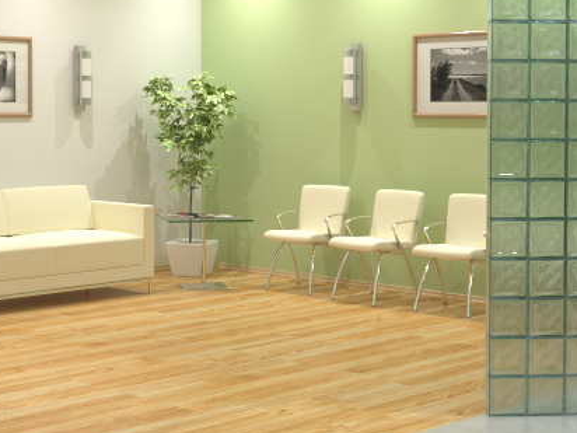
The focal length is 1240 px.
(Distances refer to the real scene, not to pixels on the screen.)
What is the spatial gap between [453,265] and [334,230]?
1.09 meters

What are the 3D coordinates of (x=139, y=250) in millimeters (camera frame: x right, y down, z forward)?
(-1239, 282, 10305)

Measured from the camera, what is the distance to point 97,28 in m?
11.2

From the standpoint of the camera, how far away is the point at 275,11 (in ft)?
37.8

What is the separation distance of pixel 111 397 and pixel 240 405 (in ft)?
2.32

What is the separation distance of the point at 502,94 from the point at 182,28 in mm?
6051

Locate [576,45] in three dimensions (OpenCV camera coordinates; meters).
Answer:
(1.45, -0.87, 6.47)

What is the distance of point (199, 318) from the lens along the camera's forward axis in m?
9.27

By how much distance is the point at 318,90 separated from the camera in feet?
36.8

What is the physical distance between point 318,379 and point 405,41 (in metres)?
4.14

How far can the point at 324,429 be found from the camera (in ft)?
20.3

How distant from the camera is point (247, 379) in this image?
7264 millimetres

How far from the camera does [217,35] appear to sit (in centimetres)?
1201

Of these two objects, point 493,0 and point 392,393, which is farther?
point 392,393

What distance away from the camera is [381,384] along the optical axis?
721cm

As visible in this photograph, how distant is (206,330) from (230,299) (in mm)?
1430

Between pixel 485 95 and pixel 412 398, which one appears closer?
pixel 412 398

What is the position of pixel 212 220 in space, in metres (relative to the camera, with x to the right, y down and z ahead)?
(-0.65, 0.04, 10.51)

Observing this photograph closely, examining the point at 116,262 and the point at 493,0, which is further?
the point at 116,262

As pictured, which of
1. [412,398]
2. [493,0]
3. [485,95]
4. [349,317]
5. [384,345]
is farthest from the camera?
[485,95]

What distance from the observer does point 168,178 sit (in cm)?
1165

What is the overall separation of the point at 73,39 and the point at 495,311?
5.72 metres

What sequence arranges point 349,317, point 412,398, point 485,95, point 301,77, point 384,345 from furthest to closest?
point 301,77
point 485,95
point 349,317
point 384,345
point 412,398
